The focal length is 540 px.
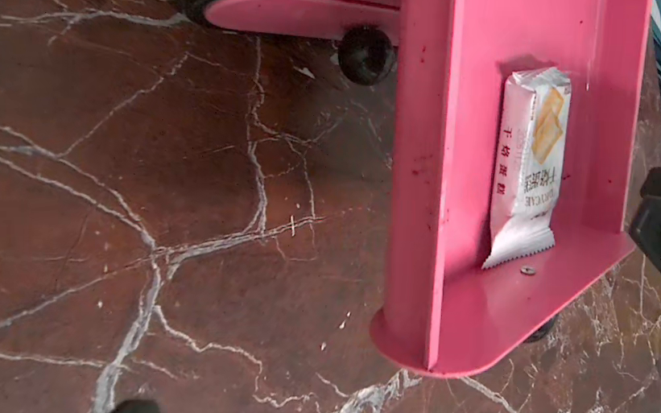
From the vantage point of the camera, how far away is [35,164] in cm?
22.0

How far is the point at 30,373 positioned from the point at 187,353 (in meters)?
0.056

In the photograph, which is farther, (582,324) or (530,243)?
(582,324)

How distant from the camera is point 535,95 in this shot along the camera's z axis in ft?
0.706

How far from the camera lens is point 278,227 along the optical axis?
0.286 meters

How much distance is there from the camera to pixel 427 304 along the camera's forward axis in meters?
0.176

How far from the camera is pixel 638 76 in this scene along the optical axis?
258 mm

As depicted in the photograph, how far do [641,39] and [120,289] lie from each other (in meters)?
0.267

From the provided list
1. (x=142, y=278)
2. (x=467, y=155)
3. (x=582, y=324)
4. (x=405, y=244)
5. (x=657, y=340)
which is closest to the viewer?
(x=405, y=244)

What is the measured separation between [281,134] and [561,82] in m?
0.144

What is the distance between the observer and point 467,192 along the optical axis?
226 millimetres

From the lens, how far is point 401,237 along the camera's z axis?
0.182 metres

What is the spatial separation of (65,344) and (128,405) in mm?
141

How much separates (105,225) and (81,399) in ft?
0.194

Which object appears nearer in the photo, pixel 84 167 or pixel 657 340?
pixel 84 167

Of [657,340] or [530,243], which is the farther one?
[657,340]

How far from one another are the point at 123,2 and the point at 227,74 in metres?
0.054

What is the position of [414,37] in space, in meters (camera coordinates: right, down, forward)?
(0.026, -0.050, 0.161)

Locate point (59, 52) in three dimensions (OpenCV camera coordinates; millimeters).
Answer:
(-104, -59, 226)

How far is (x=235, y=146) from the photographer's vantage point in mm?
272

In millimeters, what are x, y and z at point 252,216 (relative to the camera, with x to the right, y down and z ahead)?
(-35, 2, 277)

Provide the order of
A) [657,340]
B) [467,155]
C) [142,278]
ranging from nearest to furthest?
[467,155] < [142,278] < [657,340]

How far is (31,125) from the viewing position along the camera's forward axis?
0.219m
